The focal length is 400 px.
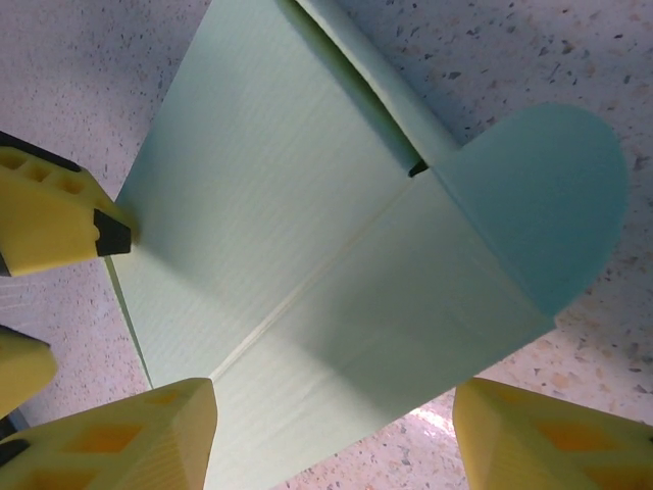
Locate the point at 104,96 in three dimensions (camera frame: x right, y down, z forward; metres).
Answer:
(-0.155, -0.106, 0.275)

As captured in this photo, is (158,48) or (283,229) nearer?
(283,229)

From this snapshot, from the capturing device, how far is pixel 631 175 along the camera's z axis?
3.85 inches

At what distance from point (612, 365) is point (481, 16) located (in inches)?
4.12

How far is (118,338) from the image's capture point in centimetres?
28.0

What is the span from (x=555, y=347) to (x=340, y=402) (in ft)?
0.203

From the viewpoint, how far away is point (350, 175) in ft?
0.332

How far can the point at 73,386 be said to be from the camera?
1.112 ft

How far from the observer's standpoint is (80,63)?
0.298 meters

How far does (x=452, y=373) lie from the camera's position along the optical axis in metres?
0.085

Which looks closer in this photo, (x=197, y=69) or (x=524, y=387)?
(x=524, y=387)

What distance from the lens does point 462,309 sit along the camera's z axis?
8.3 cm

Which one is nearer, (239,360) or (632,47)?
(632,47)

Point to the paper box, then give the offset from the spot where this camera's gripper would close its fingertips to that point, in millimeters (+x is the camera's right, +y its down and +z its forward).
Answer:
(306, 235), offset (-7, -38, 17)

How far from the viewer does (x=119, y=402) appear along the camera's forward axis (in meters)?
0.077

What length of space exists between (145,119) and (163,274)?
13.0 centimetres

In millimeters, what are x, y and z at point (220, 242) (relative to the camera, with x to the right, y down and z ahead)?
(-36, -2, 135)

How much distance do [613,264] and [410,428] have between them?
83 mm
